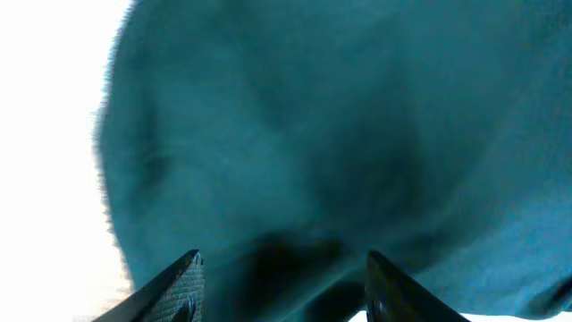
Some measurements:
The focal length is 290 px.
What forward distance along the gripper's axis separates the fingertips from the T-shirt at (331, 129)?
7 centimeters more.
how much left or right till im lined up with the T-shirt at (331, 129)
Estimate: 2 centimeters right.
